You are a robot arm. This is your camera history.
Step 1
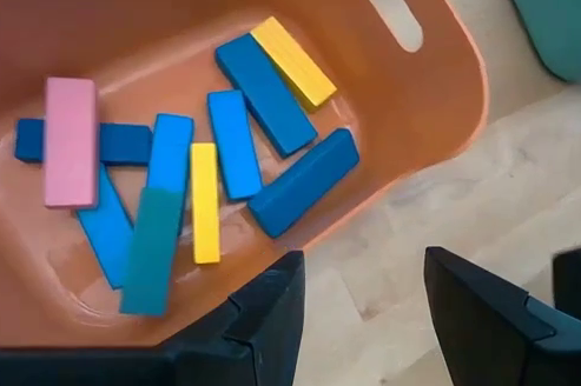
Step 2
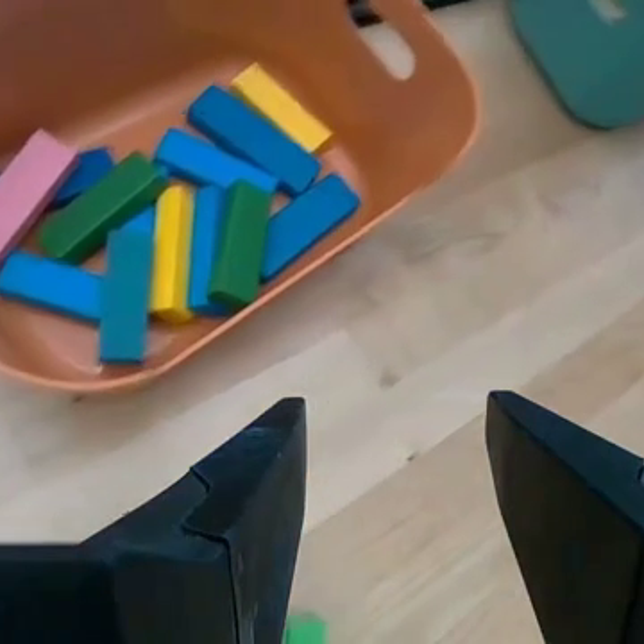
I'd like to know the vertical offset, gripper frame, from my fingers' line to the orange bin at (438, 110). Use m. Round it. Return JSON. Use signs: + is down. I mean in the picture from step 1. {"down_m": -0.03}
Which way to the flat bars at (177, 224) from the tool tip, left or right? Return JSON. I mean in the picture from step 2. {"value": "left"}
